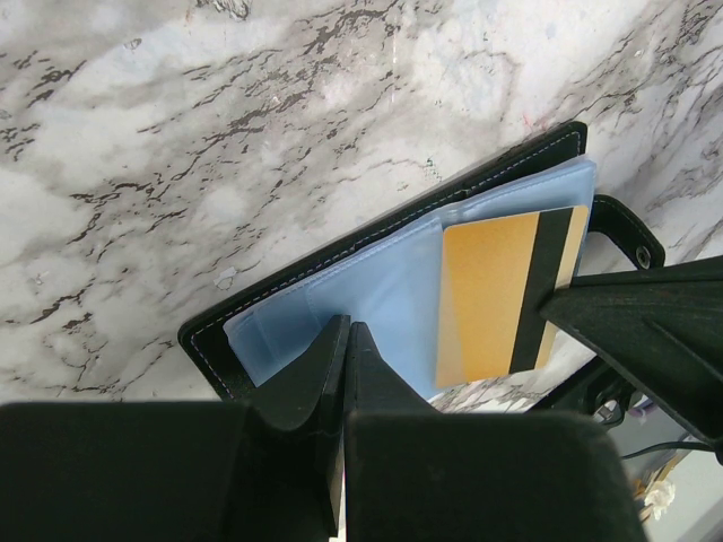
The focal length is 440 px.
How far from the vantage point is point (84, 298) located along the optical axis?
0.355 feet

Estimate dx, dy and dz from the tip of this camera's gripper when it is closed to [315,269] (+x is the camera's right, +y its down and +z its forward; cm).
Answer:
(-0.9, -2.1, -1.2)

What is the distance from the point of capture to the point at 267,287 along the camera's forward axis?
0.132 meters

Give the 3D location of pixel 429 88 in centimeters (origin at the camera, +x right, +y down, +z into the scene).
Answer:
(1.9, -5.4, 12.7)

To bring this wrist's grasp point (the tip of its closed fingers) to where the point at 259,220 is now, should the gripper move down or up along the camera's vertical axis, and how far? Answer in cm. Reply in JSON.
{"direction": "up", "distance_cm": 3.4}

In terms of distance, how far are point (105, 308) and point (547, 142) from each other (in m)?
0.149

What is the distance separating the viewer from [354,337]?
0.123 meters

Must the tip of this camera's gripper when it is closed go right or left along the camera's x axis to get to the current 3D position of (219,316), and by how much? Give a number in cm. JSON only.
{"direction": "left", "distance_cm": 3.6}

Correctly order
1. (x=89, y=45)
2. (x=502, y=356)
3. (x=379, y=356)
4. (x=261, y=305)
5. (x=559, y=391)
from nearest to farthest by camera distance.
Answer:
(x=89, y=45) < (x=379, y=356) < (x=261, y=305) < (x=502, y=356) < (x=559, y=391)

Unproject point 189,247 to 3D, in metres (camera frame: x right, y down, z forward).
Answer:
(-0.046, -0.007, 0.115)

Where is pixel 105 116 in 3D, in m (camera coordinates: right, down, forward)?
(-0.054, -0.033, 0.091)

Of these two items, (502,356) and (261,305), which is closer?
(261,305)

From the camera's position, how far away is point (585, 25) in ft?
0.473

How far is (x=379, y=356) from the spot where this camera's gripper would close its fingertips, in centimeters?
4.3

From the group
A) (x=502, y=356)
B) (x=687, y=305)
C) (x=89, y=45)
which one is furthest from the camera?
(x=502, y=356)

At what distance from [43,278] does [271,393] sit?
63 mm

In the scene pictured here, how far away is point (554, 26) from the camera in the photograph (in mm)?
138

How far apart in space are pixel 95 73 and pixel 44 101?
11mm

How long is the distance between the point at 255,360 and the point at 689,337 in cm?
15.4

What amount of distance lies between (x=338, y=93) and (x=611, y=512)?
0.356 ft

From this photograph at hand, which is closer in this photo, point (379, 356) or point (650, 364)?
point (379, 356)

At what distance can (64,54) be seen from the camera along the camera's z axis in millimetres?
83

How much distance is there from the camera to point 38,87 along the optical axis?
0.273ft

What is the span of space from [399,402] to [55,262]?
0.276 ft

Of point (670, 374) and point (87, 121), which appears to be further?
point (670, 374)

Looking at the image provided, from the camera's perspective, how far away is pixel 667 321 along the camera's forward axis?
0.526 feet

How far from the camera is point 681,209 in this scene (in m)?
0.253
